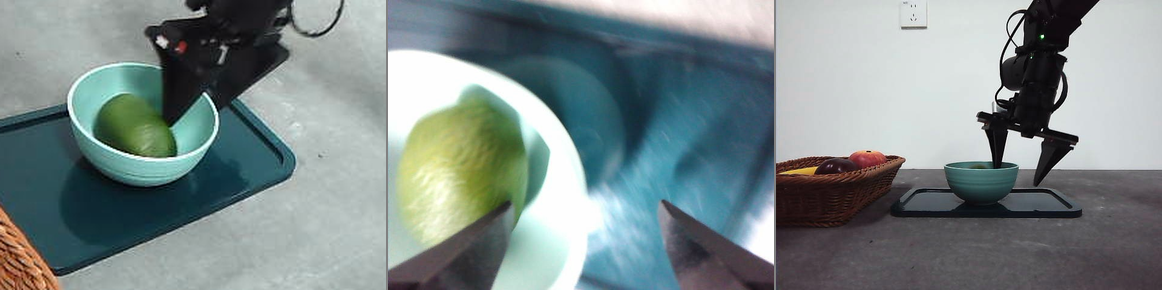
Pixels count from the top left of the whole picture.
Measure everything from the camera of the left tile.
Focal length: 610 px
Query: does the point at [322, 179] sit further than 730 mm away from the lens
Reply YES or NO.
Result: NO
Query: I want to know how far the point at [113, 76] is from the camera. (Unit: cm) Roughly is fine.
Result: around 53 cm
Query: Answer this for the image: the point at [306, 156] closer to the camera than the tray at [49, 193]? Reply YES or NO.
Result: NO
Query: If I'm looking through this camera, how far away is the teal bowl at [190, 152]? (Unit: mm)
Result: around 481 mm
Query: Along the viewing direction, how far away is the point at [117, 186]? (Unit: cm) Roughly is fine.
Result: around 51 cm
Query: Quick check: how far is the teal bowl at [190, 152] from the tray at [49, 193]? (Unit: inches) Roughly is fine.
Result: around 5 in
